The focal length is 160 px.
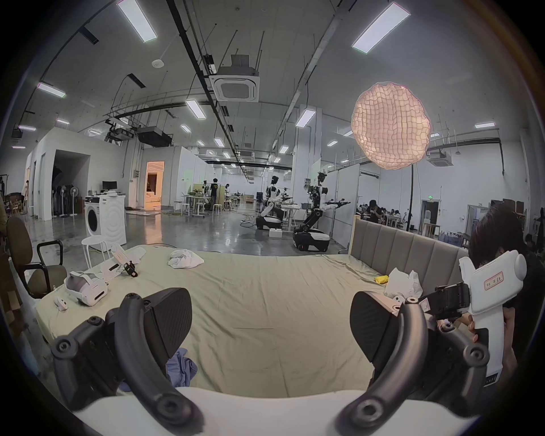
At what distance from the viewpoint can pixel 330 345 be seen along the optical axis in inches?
16.94

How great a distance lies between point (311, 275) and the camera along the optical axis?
994mm

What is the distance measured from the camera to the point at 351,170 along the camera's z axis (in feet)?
10.006

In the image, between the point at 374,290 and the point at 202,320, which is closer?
the point at 202,320

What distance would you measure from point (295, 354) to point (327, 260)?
0.966 meters

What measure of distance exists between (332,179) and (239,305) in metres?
3.947

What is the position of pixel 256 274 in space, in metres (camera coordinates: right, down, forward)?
(-0.100, 0.346, 0.948)

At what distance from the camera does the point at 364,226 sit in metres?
1.257

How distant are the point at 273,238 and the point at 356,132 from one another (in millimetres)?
2953

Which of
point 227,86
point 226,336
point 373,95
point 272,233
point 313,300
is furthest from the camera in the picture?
point 272,233

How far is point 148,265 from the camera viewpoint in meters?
0.809

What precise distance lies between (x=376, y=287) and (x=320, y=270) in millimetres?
408

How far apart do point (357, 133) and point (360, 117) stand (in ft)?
0.590

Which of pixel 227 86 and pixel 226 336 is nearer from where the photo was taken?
pixel 226 336

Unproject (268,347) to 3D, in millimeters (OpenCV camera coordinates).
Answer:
(-16, 428, 422)

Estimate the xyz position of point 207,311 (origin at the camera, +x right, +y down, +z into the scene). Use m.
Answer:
(-0.269, 0.386, 0.560)

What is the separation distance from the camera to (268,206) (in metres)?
4.523

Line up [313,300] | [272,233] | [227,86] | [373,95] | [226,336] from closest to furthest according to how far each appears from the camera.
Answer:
[226,336], [313,300], [373,95], [227,86], [272,233]

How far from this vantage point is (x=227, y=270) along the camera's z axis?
0.947 meters

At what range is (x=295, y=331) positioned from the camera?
1.668 feet

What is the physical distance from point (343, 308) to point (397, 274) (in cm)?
45.0

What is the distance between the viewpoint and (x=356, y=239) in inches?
52.59
